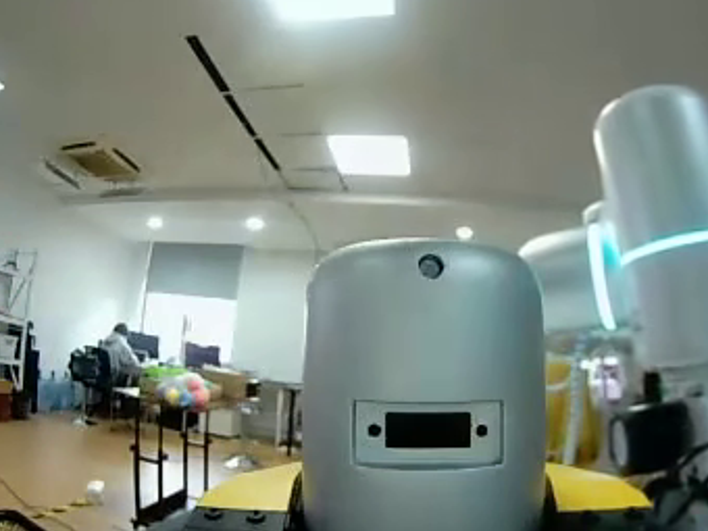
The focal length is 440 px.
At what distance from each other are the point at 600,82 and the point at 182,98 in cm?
272.0

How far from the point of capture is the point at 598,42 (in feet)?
6.079

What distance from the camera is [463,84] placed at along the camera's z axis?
2444 mm

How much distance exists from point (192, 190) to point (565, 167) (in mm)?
3558

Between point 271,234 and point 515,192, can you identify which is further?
point 271,234

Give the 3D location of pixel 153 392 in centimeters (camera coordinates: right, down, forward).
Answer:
(-100.1, 59.7, 193.7)

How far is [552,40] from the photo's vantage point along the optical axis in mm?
1930

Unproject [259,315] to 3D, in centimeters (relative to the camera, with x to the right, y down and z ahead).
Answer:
(-114.5, 58.7, 519.5)

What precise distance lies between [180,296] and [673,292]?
18.932 ft

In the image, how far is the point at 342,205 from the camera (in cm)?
430.8

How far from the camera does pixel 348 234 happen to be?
501.4 centimetres

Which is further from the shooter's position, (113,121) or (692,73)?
(113,121)

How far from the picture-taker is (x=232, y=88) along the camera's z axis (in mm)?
2680

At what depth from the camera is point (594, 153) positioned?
2879mm

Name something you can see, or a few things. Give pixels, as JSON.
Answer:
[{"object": "probe", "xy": [425, 369]}]

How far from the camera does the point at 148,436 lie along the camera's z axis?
152.15 inches

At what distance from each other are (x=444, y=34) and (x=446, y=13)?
0.155 metres

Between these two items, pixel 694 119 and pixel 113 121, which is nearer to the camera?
pixel 694 119
